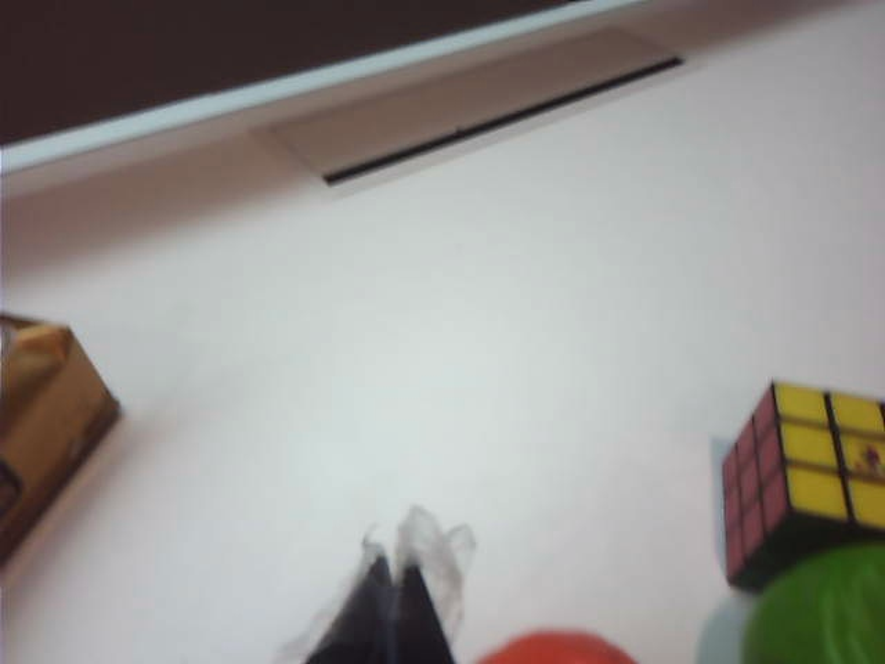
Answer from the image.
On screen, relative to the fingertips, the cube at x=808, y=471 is higher.
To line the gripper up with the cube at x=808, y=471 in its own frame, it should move 12.3 centimeters right and 5.9 centimeters down.
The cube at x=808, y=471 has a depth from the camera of 20.5 centimeters.
